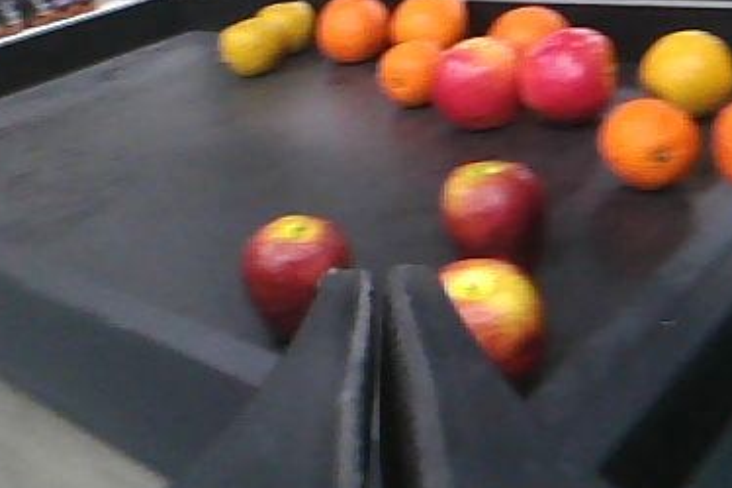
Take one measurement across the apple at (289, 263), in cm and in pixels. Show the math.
Real size ~ 7.4 cm
Opposite edges: (255, 304), (327, 219)
Apparent size = sqrt((327 - 255)**2 + (304 - 219)**2) = 111 px
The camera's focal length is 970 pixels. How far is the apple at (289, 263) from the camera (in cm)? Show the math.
Distance from the camera = focal length * real size / apparent size = 970 * 7.4 / 111 = 64.7 cm
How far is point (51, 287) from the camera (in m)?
0.661
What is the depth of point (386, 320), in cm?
10.9
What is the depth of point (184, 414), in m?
0.574
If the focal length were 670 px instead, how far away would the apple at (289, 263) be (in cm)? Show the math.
Distance from the camera = focal length * real size / apparent size = 670 * 7.4 / 111 = 44.7 cm
